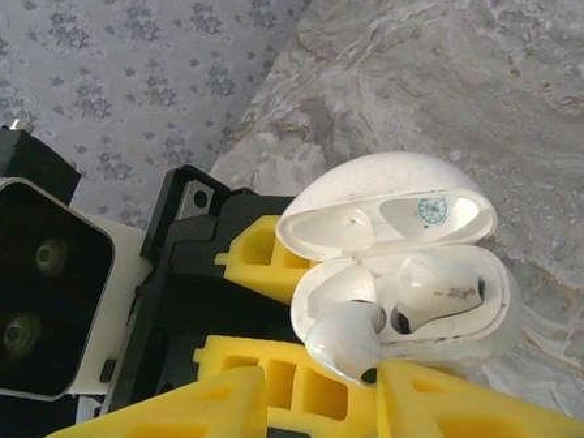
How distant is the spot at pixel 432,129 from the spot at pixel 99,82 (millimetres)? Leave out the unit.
425

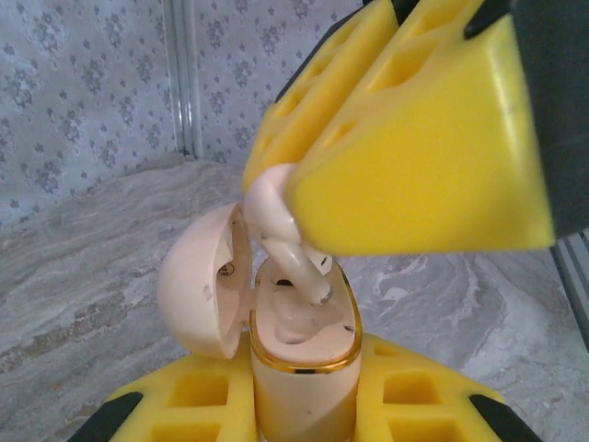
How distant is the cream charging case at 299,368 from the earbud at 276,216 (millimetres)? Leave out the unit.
26

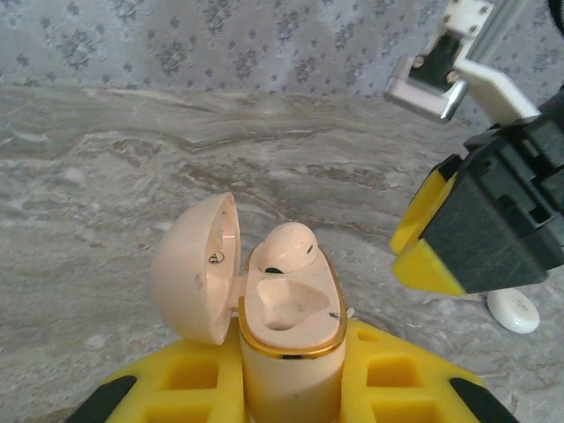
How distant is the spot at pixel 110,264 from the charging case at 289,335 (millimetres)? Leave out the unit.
247

